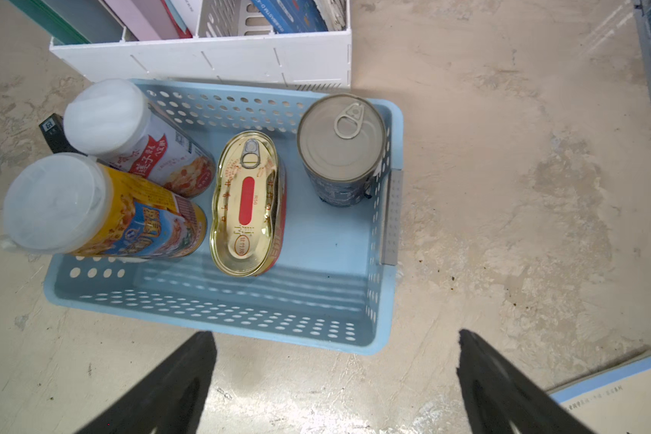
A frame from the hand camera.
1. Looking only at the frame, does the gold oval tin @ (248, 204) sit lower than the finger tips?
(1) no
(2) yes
1
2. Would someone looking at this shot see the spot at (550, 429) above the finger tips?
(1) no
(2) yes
1
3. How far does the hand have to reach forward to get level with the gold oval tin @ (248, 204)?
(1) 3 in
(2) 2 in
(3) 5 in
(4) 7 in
4
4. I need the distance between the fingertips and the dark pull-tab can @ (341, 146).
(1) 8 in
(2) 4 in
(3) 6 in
3
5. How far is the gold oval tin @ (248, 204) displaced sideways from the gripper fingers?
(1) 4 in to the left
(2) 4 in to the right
1
